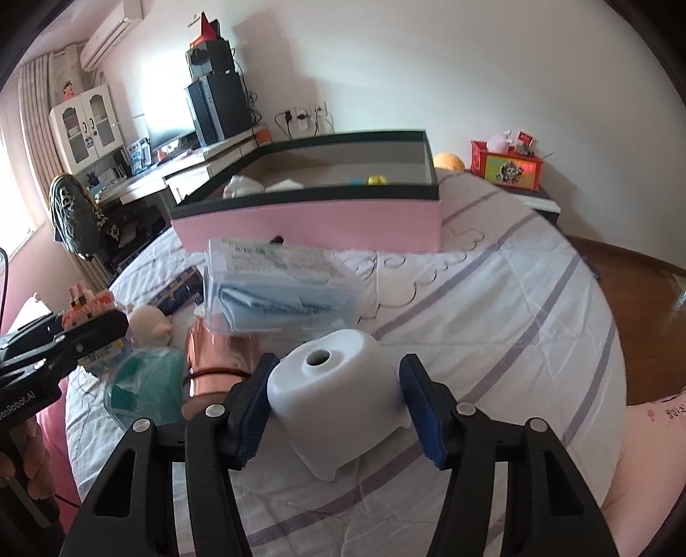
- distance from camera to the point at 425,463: 0.097 metres.
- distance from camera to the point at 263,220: 0.226 metres.
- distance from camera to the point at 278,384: 0.089 metres.
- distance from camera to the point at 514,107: 0.829 metres.
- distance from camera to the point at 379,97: 1.027 metres.
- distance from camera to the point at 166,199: 1.821 metres.
